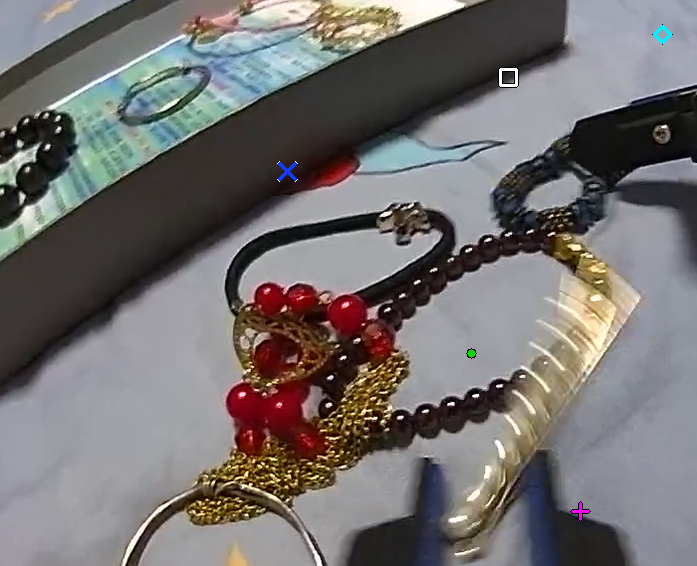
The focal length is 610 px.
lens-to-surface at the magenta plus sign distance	10.5 centimeters
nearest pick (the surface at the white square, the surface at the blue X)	the surface at the blue X
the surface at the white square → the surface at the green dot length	13.7 centimeters
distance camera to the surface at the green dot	13.6 centimeters
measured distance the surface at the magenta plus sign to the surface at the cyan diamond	23.1 centimeters
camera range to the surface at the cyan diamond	23.9 centimeters
